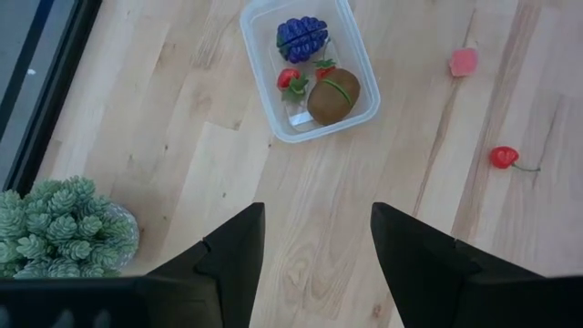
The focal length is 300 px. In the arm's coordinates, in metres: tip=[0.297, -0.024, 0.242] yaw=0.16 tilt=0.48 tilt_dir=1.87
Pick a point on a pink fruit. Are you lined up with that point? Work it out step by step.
Pink fruit: at (465, 57)
Going straight down, the gripper lands at: (318, 207)
Error right in the picture ~ 0.170 m
Error up in the picture ~ 0.171 m
Picture right, in the arm's axes = (cos(yaw), sin(yaw)) = (cos(0.16), sin(0.16)) = (0.987, 0.159)
Picture up, in the arm's axes = (-sin(yaw), cos(yaw)) = (-0.159, 0.987)
Move = error right * picture right + error up * picture up = 0.170 * (0.987, 0.159) + 0.171 * (-0.159, 0.987) = (0.141, 0.196) m
Goal = tip + move = (0.297, -0.024) + (0.141, 0.196) = (0.438, 0.172) m
Length of the move = sqrt(0.141**2 + 0.196**2) = 0.241 m
Lined up (within 0.02 m)? 0.241 >= 0.02, so no
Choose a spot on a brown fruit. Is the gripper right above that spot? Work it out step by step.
Brown fruit: at (334, 94)
Going straight down, the gripper lands at: (318, 207)
Error right in the picture ~ 0.020 m
Error up in the picture ~ 0.122 m
Picture right, in the arm's axes = (cos(yaw), sin(yaw)) = (cos(0.16), sin(0.16)) = (0.987, 0.159)
Picture up, in the arm's axes = (-sin(yaw), cos(yaw)) = (-0.159, 0.987)
Move = error right * picture right + error up * picture up = 0.020 * (0.987, 0.159) + 0.122 * (-0.159, 0.987) = (0.000, 0.124) m
Goal = tip + move = (0.297, -0.024) + (0.000, 0.124) = (0.297, 0.100) m
Length of the move = sqrt(0.000**2 + 0.124**2) = 0.124 m
Lined up (within 0.02 m)? 0.124 >= 0.02, so no
